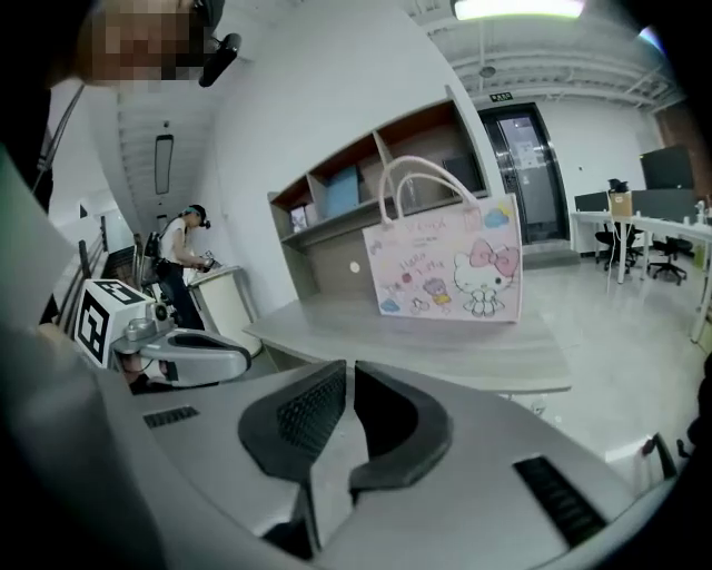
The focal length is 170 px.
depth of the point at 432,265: 14.1 inches
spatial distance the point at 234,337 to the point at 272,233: 36.3 inches
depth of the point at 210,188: 57.1 inches
